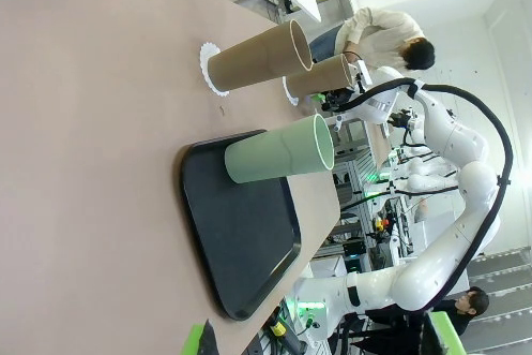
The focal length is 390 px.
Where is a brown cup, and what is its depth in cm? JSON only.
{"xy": [276, 53], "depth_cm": 55.9}
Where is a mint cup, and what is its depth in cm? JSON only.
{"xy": [300, 148], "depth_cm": 54.8}
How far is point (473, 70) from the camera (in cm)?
477.6
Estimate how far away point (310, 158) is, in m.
0.549
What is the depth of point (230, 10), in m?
0.740
